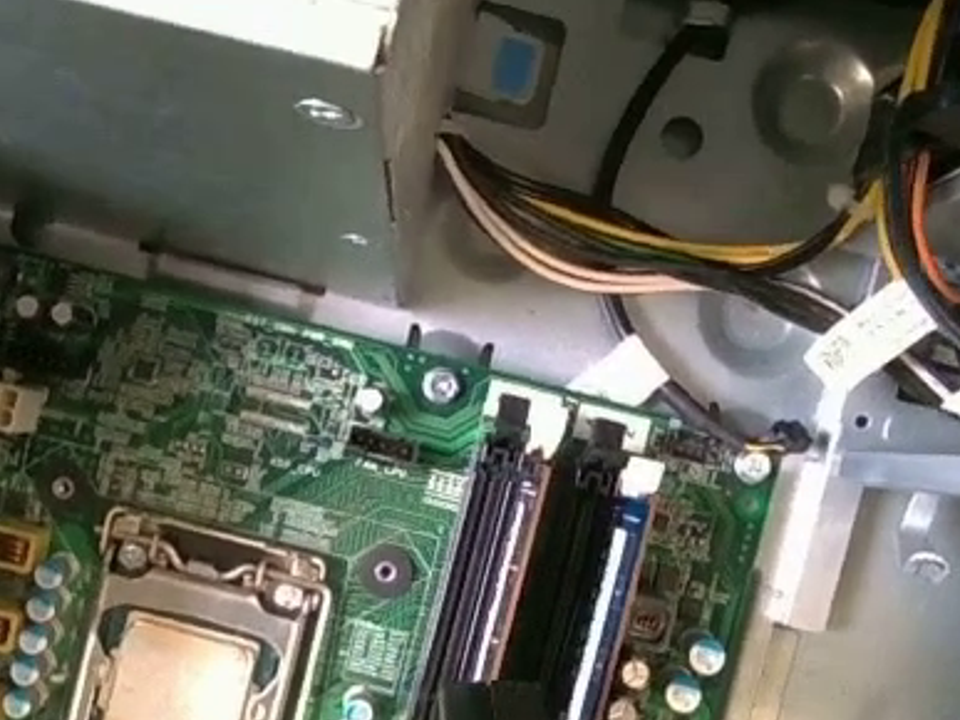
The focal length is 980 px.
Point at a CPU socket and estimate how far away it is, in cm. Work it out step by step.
Pixel: (209, 616)
Edges: (85, 652), (303, 703)
Size in the image = √((303 − 85)² + (703 − 652)²) = 224 px
Real size ≈ 5.0 cm
Depth = focal length × real size / size in the image = 980 × 5.0 / 224 = 21.9 cm
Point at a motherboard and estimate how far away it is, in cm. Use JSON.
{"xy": [83, 554], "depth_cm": 22.0}
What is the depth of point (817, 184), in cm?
23.0
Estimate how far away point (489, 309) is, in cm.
22.9
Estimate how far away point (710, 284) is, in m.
0.221
